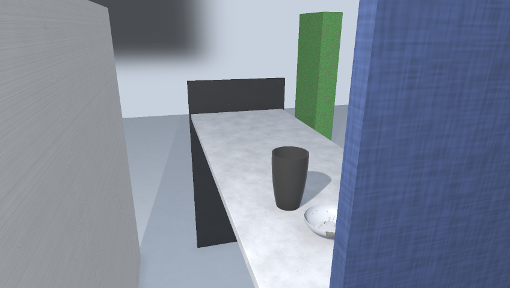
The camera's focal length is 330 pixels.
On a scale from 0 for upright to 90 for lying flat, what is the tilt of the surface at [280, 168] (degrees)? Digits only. 2
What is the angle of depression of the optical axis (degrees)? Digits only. 20
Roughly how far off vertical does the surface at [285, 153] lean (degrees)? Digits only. 1
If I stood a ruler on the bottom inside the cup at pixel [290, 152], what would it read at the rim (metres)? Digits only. 0.146
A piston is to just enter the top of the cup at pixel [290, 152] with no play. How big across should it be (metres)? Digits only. 0.090
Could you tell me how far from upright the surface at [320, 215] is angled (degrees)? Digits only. 54
